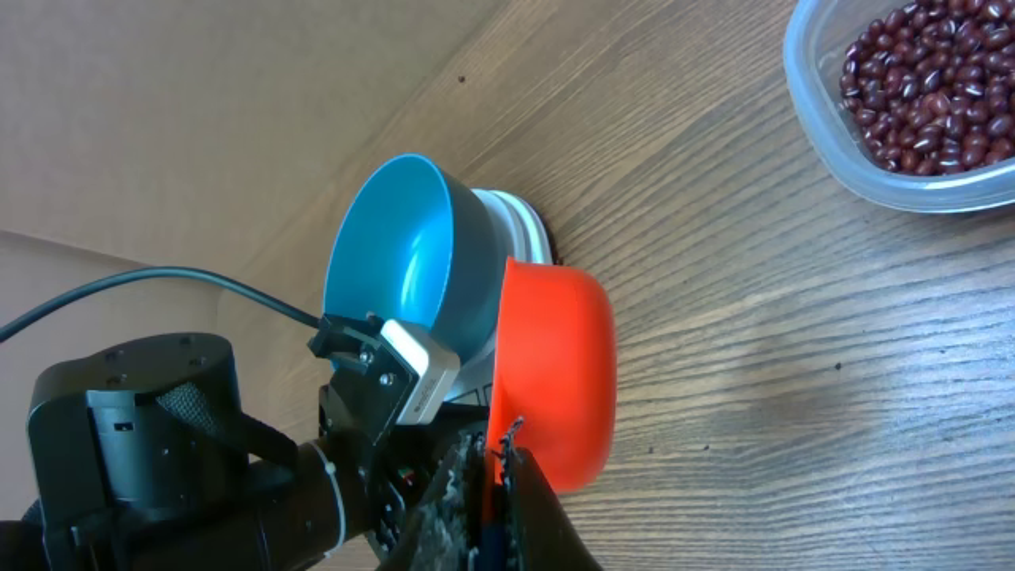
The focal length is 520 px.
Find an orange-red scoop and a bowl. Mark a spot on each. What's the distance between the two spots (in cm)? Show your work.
Orange-red scoop: at (555, 373), depth ≈ 11.0 cm
Bowl: at (405, 254), depth ≈ 43.0 cm
Offset in the image plane ≈ 10.2 cm
Depth offset = 43.0 - 11.0 = 32.0 cm
Distance = √(offset in the image plane² + depth offset²) = √(10.2² + 32.0²) = 33.6 cm
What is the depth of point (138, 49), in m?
0.516
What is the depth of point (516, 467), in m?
0.080
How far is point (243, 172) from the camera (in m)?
0.697
